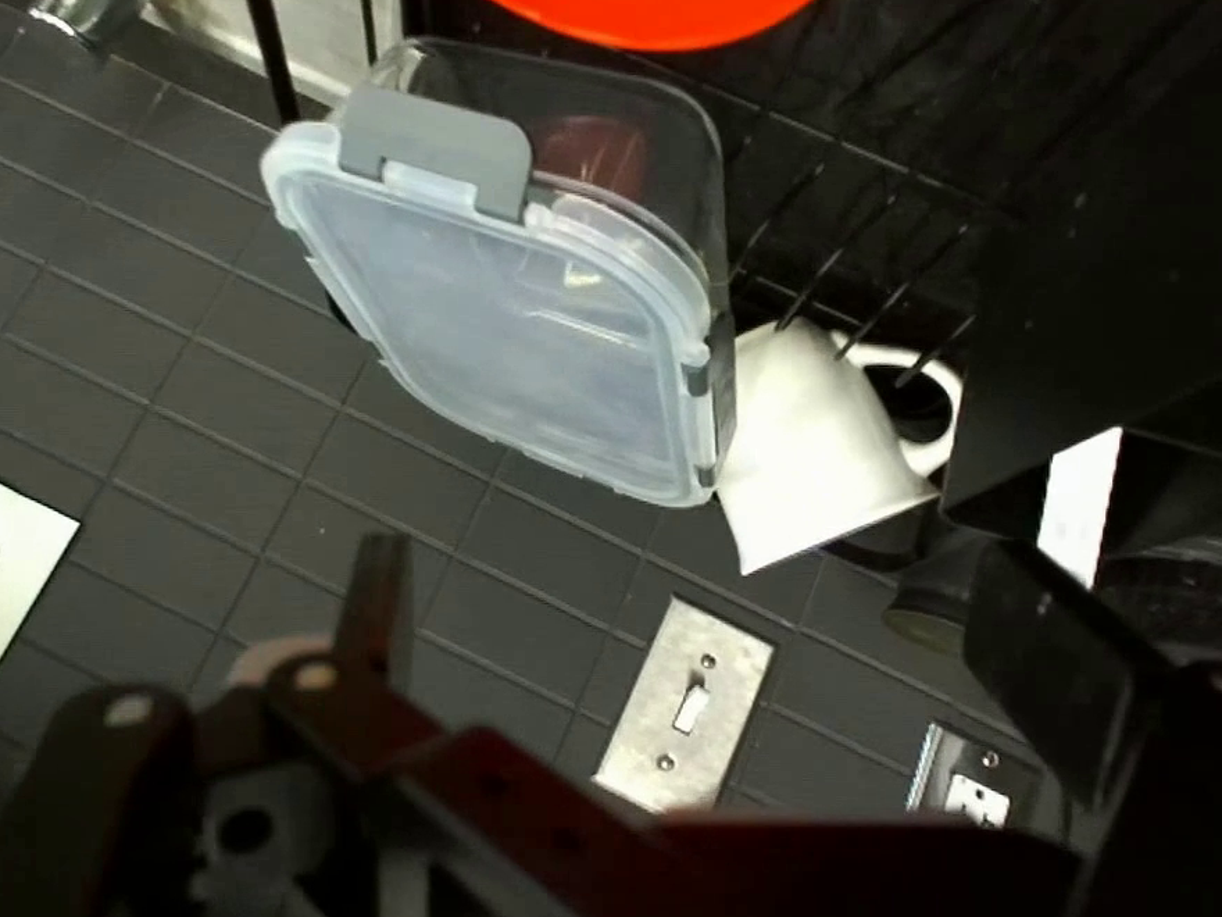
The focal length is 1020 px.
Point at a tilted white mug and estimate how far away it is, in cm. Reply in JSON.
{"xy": [811, 439], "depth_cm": 43.5}
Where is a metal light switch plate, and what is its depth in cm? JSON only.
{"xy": [688, 710], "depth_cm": 56.6}
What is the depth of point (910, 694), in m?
0.579
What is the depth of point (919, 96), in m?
0.343
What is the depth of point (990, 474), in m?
0.297
